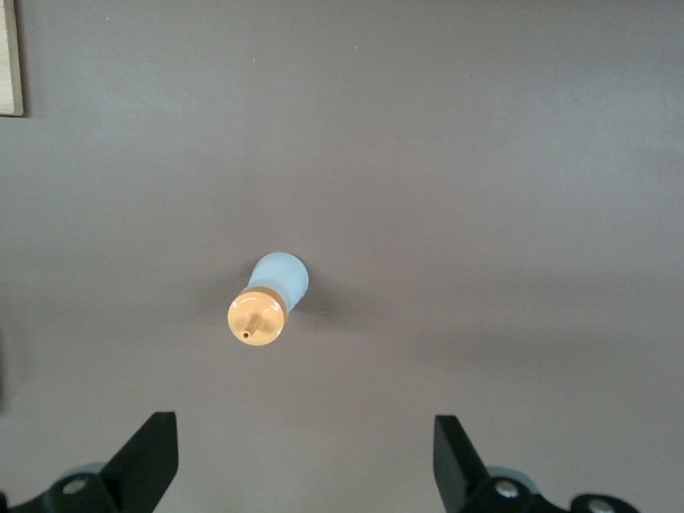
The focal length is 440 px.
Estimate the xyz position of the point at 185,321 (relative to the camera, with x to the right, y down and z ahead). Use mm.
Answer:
(-208, 86, 576)

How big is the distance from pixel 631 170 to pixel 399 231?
288 millimetres

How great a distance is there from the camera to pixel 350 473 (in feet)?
2.017

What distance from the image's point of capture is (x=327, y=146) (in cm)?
53.0

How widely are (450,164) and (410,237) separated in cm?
9.9

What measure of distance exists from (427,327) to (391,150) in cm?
23.1

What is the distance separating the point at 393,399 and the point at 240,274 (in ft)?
0.868

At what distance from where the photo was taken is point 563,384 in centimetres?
58.2

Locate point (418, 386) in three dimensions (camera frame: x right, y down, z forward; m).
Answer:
(0.103, 0.175, 0.587)

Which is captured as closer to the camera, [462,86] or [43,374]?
[462,86]

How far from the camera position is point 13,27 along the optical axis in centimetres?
50.7

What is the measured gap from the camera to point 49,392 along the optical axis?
600mm

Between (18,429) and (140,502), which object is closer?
(140,502)

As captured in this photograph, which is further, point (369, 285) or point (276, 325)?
point (369, 285)

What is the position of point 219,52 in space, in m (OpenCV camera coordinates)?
(-0.144, -0.238, 0.512)

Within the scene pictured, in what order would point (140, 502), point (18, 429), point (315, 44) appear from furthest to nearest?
point (18, 429)
point (315, 44)
point (140, 502)

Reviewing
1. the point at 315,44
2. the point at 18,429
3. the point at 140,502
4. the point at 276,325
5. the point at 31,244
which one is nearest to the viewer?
the point at 140,502

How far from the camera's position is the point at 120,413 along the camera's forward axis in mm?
604

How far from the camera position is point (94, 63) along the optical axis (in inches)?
20.35

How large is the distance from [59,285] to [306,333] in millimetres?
332

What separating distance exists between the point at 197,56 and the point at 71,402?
495mm

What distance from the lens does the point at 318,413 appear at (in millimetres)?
598

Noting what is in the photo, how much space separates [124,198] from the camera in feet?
1.793
